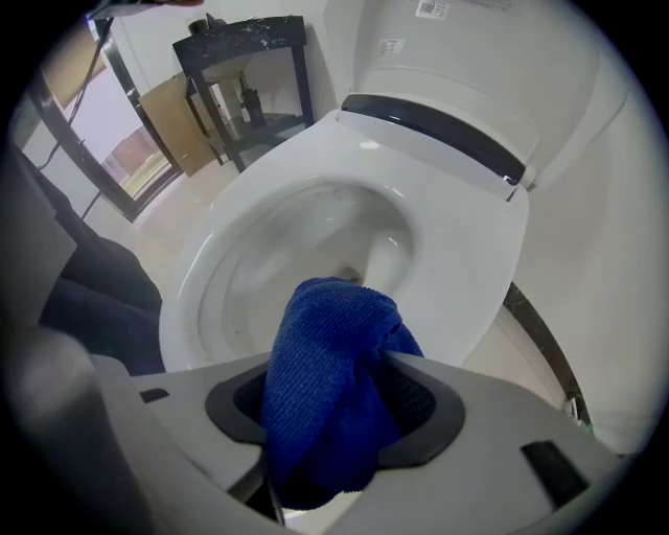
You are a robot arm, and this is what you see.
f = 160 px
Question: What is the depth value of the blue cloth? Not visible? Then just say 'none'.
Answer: About 0.066 m

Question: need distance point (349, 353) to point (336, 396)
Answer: About 0.022 m

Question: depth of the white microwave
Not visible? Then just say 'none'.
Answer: none

